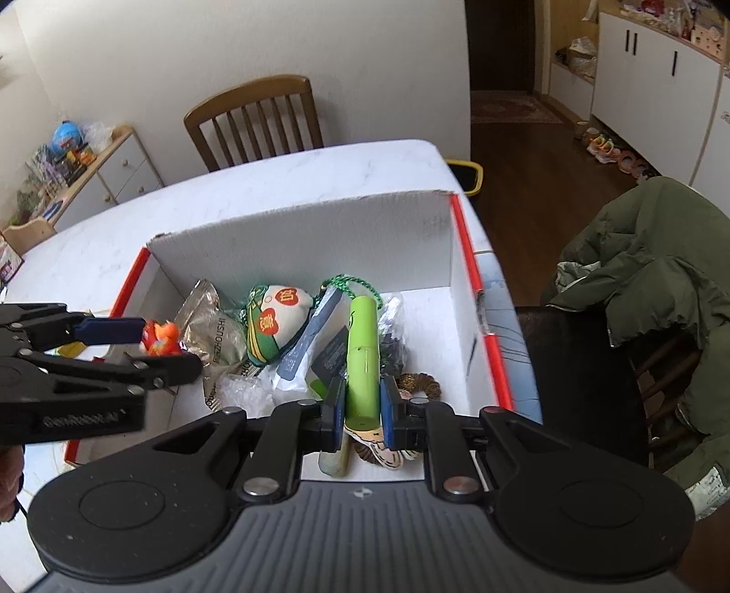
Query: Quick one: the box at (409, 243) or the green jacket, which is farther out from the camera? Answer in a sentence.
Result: Of the green jacket and the box at (409, 243), the more distant from the viewpoint is the green jacket.
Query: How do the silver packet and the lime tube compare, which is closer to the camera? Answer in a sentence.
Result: Of the silver packet and the lime tube, nearest the camera position is the lime tube.
